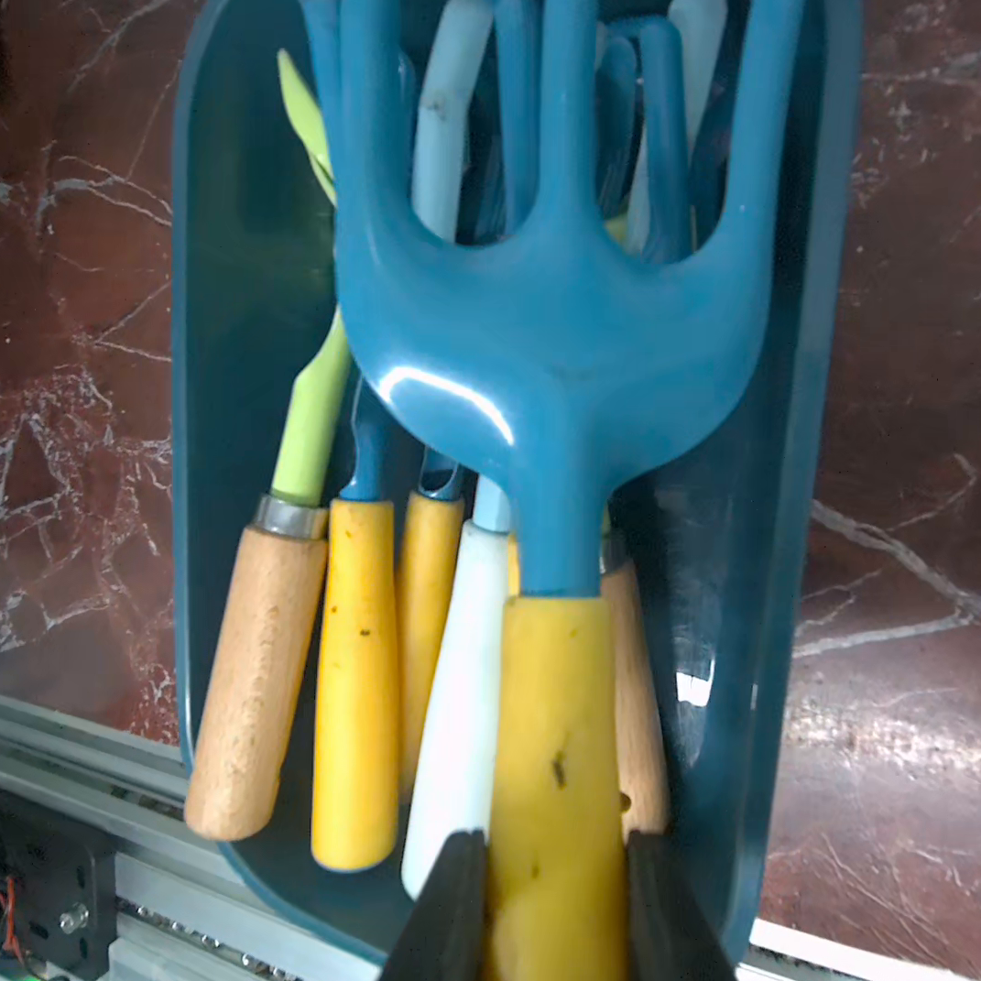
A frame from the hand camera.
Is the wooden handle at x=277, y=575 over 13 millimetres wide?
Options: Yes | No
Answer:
Yes
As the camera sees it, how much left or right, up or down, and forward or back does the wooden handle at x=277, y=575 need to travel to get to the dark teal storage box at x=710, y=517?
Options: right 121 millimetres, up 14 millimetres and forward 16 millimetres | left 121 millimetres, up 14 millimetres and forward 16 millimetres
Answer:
right 121 millimetres, up 14 millimetres and forward 16 millimetres
